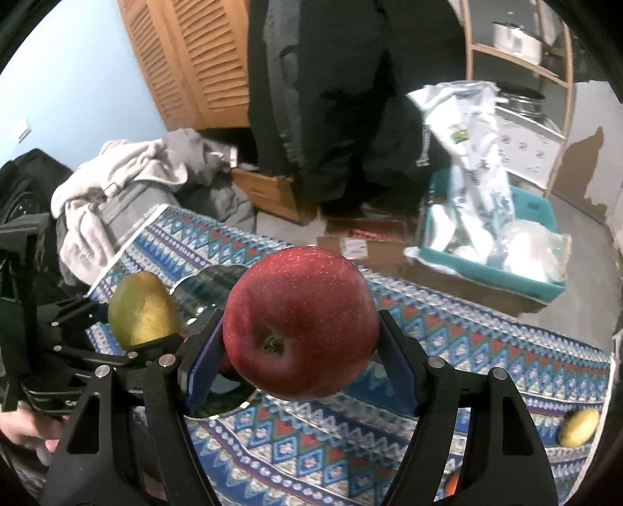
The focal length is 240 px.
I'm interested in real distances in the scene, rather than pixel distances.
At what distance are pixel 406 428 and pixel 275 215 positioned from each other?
0.94 meters

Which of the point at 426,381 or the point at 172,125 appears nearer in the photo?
the point at 426,381

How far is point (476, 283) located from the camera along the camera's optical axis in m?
0.36

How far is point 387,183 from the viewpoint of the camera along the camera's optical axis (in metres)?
0.54

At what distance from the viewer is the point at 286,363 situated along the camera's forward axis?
8.6 centimetres

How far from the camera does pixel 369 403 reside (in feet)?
0.79

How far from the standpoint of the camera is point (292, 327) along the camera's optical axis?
86 millimetres

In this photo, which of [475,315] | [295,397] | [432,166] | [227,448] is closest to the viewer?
[295,397]

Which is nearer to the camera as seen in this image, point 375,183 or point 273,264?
point 273,264

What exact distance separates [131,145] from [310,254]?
751mm

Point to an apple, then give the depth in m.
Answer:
[300, 327], 0.086 m

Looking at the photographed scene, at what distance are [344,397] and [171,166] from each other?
742mm

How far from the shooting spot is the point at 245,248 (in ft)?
1.41

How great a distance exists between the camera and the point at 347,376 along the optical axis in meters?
0.09

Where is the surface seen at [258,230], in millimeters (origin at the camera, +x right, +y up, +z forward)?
(-184, 91, 1018)

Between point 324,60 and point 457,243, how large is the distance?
1.443 ft

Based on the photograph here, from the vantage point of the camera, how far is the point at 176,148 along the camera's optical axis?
2.308 ft

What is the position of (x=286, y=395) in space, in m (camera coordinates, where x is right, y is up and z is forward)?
(-0.006, -0.061, 0.089)
